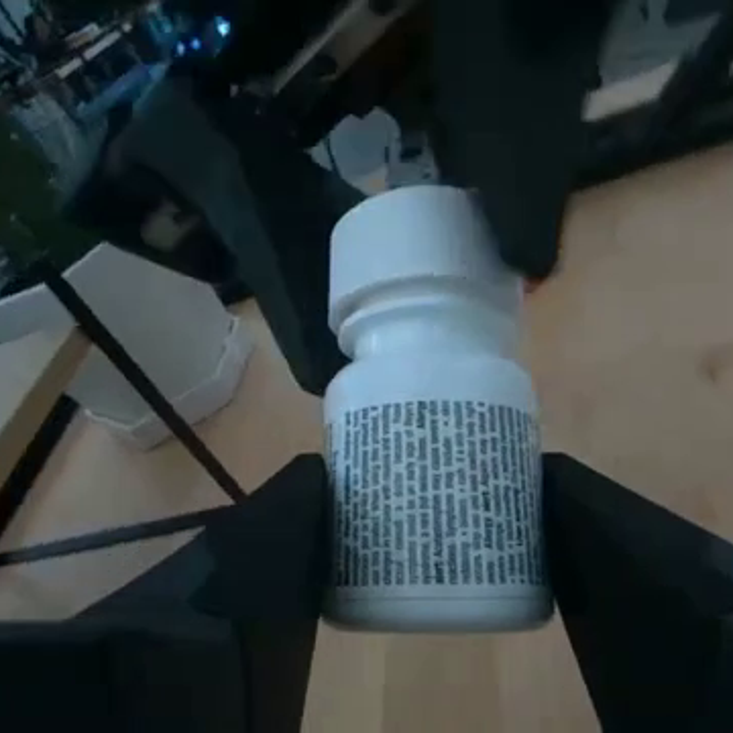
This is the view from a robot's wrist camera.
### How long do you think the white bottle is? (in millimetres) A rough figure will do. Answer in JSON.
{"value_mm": 66}

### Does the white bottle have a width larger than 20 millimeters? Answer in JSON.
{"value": true}

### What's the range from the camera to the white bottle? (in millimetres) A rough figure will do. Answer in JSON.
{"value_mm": 91}

